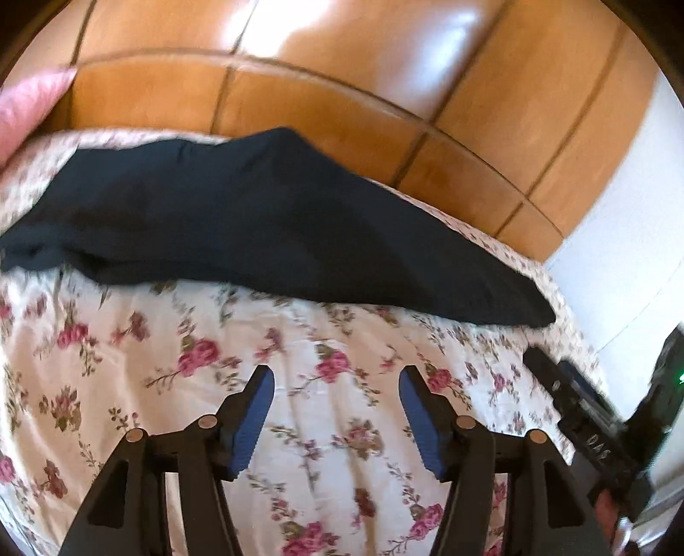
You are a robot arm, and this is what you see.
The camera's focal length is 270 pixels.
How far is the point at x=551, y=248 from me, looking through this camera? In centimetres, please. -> roughly 75.8 cm
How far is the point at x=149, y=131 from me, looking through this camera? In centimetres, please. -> roughly 34.0 cm
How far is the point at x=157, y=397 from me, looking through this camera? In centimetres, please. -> roughly 10.3 cm
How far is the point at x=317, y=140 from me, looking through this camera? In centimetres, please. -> roughly 46.3 cm
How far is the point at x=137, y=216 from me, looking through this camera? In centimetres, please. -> roughly 15.3 cm
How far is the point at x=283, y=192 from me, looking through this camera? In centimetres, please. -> roughly 22.6 cm
